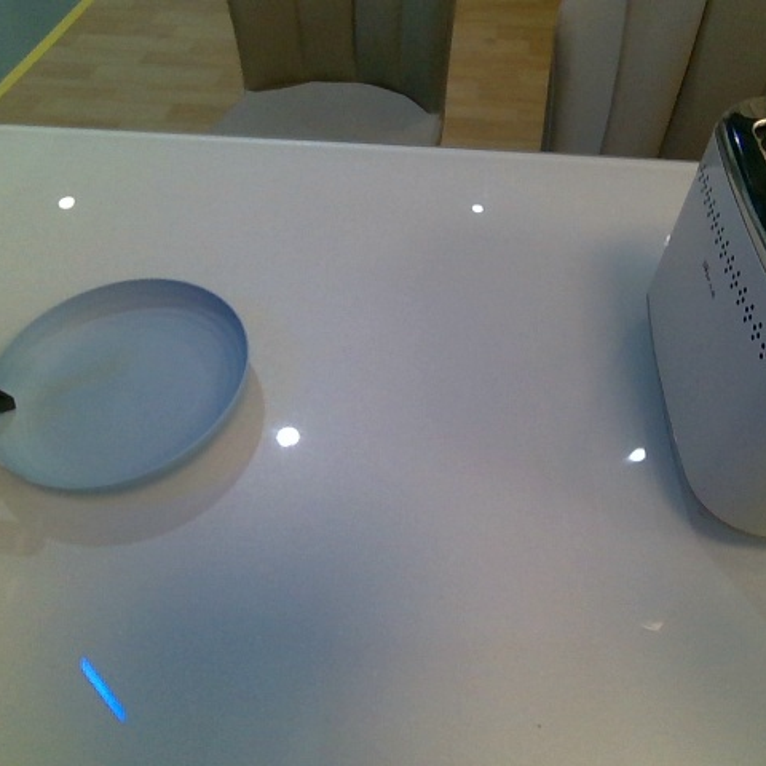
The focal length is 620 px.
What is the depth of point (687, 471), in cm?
43.2
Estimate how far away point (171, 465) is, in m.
0.43
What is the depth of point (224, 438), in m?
0.46
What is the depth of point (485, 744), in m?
0.35
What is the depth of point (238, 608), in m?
0.41
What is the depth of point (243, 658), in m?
0.38
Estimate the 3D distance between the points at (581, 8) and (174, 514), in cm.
93.0
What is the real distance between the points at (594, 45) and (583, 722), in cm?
94.5
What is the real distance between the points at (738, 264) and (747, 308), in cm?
3.1
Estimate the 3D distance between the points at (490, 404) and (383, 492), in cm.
12.2
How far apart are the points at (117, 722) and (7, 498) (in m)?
0.42
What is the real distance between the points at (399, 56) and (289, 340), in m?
1.01
